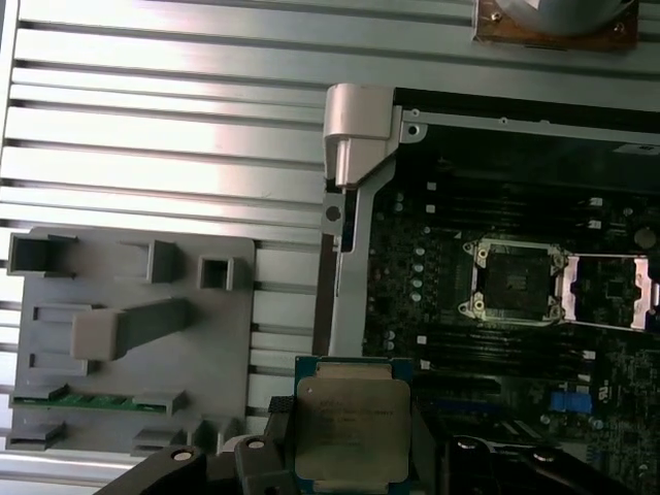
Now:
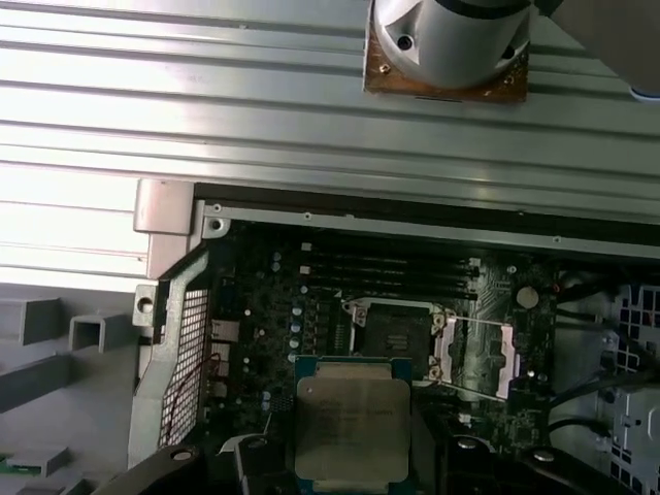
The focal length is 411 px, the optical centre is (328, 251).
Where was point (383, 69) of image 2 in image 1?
[494, 17]
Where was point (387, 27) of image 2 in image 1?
out of view
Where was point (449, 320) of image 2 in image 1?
[570, 258]
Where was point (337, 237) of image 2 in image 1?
[457, 179]
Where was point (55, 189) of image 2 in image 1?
[166, 135]
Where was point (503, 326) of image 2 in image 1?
[637, 258]
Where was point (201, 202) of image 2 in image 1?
[398, 108]
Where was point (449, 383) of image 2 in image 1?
[573, 319]
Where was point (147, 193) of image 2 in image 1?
[346, 97]
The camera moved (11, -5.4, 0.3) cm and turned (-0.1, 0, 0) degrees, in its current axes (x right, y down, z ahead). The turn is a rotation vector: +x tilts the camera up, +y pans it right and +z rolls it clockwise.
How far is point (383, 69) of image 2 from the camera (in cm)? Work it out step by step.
Same point in image 1: (494, 17)
Lens distortion: small
With the camera's turn undone = (494, 17) rotated by (0.1, 0, 0) degrees = (494, 16)
Parallax in x = 494 - 383 = 111 px
Pixels from centre = 494 - 328 = 166 px
Depth = (focal length · move right - pixels from centre · move ahead) / parallax = (411 · 11 - 166 · 0.3) / 111 = (4521 - 49.8) / 111 = 4471.2 / 111 = 40.3 cm
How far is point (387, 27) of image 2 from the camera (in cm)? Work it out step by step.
Same point in image 1: out of view, so can't triangulate
Depth ≈ 36.8 cm
